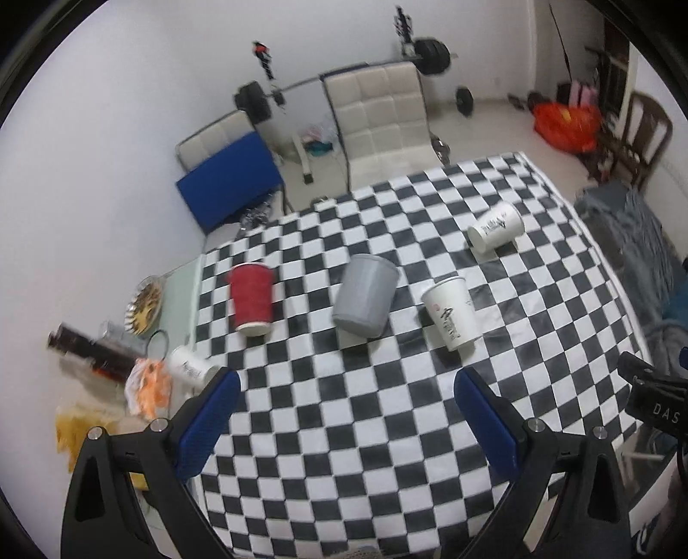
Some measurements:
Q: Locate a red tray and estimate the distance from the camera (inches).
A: No red tray in this image
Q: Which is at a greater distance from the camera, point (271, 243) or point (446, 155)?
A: point (446, 155)
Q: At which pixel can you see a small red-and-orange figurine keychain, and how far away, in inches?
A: Not in view
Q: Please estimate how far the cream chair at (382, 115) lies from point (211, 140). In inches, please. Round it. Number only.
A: 31
